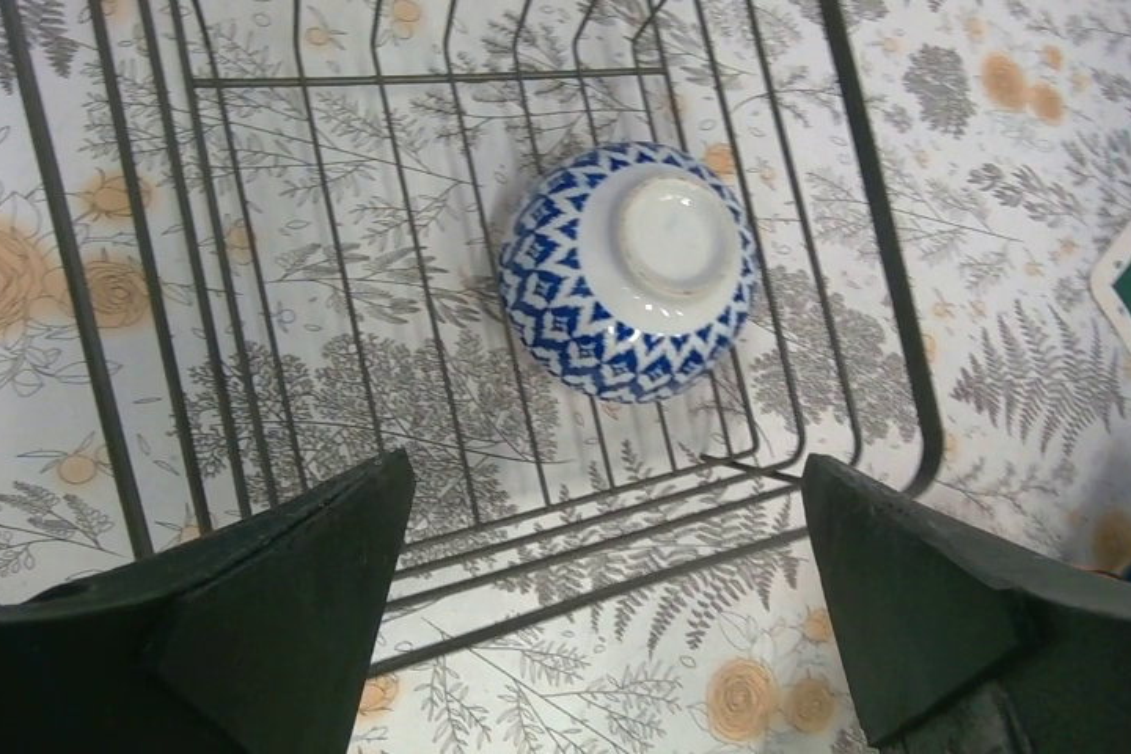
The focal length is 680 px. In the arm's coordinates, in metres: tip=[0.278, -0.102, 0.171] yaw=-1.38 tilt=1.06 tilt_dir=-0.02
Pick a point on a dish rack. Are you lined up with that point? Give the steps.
Dish rack: pixel (327, 134)
Where the gripper would land if lowered straight down: (472, 477)
Error right in the picture ≈ -0.070 m
Error up in the picture ≈ 0.147 m
Picture right, in the arm's axes = (cos(yaw), sin(yaw)) = (cos(-1.38), sin(-1.38)) = (0.190, -0.982)
Picture up, in the arm's axes = (-sin(yaw), cos(yaw)) = (0.982, 0.190)
Move = error right * picture right + error up * picture up = -0.070 * (0.190, -0.982) + 0.147 * (0.982, 0.190) = (0.131, 0.097) m
Target = tip + move = (0.278, -0.102) + (0.131, 0.097) = (0.409, -0.005) m
Distance to move = sqrt(0.131^2 + 0.097^2) = 0.163 m
Lined up (within 0.02 m)? 0.163 >= 0.02, so no
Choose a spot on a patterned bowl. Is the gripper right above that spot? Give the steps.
Patterned bowl: pixel (629, 255)
Where the gripper would land if lowered straight down: (472, 477)
Error right in the picture ≈ 0.039 m
Error up in the picture ≈ 0.080 m
Picture right, in the arm's axes = (cos(yaw), sin(yaw)) = (cos(-1.38), sin(-1.38)) = (0.190, -0.982)
Picture up, in the arm's axes = (-sin(yaw), cos(yaw)) = (0.982, 0.190)
Move = error right * picture right + error up * picture up = 0.039 * (0.190, -0.982) + 0.080 * (0.982, 0.190) = (0.086, -0.023) m
Target = tip + move = (0.278, -0.102) + (0.086, -0.023) = (0.364, -0.125) m
Distance to move = sqrt(0.086^2 + (-0.023)^2) = 0.089 m
Lined up (within 0.02 m)? 0.089 >= 0.02, so no
